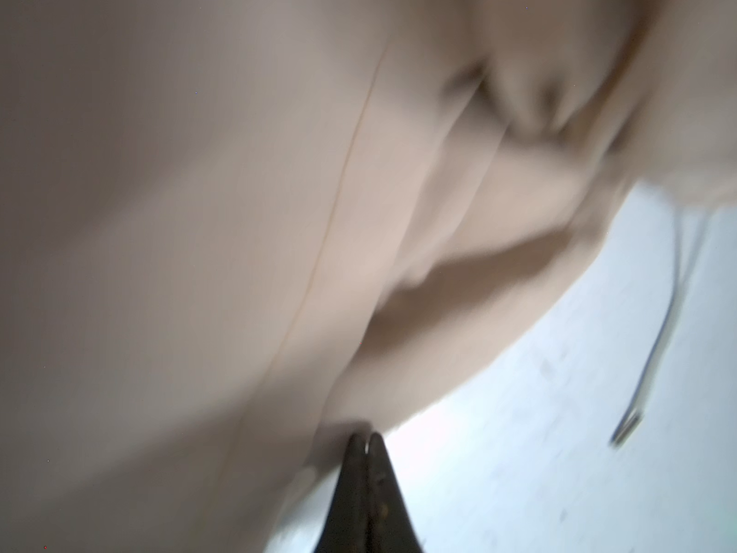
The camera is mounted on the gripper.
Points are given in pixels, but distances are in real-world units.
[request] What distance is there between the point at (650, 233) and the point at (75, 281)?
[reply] Approx. 23.9cm.
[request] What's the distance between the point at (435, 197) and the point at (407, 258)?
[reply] Approx. 2.1cm.
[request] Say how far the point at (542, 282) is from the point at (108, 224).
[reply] Approx. 15.2cm.
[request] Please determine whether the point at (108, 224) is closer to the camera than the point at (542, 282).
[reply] Yes.
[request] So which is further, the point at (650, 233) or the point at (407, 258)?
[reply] The point at (650, 233).
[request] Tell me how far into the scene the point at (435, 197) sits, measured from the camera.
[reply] Approx. 10.4cm.
